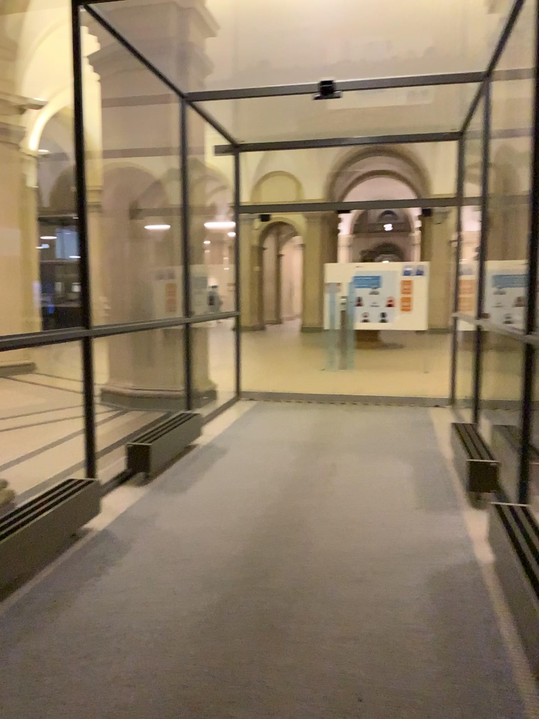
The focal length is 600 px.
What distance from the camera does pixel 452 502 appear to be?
152 inches

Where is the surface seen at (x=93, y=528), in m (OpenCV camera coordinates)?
(-1.03, 1.03, 3.50)

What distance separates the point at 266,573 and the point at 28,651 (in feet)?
3.68

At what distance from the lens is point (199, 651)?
2.30 metres

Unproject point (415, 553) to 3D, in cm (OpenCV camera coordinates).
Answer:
(78, 106, 316)

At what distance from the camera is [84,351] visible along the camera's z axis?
3818 mm

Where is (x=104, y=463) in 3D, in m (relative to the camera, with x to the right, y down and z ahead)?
(-1.27, 0.87, 4.64)

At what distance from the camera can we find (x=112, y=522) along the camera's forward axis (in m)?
3.58

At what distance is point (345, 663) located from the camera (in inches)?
88.0

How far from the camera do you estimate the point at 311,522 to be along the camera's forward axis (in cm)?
359

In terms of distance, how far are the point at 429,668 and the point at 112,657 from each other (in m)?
1.19

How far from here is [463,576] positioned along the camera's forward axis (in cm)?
290

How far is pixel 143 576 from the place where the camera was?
115 inches

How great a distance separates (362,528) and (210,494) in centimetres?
113

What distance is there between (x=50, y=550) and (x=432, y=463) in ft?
9.51

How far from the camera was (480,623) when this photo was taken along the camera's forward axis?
249 cm
